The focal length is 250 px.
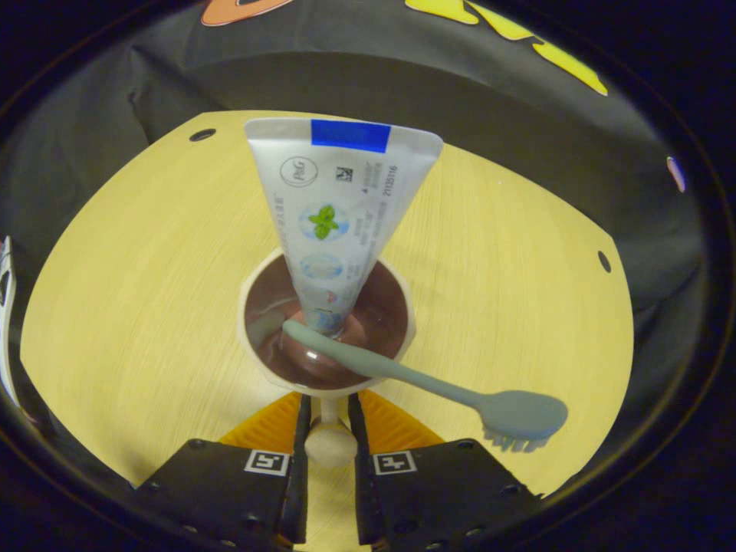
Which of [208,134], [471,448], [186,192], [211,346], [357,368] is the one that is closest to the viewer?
[471,448]

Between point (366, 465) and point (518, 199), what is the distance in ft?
1.533

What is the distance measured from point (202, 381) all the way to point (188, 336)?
5.0cm

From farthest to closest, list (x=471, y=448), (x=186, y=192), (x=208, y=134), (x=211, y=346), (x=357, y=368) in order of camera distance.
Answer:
(x=208, y=134)
(x=186, y=192)
(x=211, y=346)
(x=357, y=368)
(x=471, y=448)

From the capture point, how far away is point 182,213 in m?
0.241

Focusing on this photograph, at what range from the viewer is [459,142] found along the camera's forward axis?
15.08 inches

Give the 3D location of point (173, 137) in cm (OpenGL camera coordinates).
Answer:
(-40.5, 35.6, -32.4)

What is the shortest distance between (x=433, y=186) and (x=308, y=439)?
353 mm

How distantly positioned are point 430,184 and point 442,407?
31.7cm

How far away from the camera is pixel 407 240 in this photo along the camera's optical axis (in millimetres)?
272

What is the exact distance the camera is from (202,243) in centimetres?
22.8

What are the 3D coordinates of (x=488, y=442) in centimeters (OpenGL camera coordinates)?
(13.8, -19.6, -18.0)

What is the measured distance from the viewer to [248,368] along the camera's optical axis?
0.181 metres

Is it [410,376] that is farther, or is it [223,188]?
[223,188]

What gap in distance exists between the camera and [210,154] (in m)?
0.301

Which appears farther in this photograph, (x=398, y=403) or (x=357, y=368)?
(x=398, y=403)

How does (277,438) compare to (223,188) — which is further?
(223,188)

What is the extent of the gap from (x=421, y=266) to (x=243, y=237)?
195mm

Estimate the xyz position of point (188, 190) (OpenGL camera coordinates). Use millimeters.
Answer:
(-247, 142, -260)

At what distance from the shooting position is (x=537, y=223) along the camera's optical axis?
1.130ft

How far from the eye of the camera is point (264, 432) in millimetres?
81

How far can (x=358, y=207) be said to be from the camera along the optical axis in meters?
0.070

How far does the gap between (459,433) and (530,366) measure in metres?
0.123
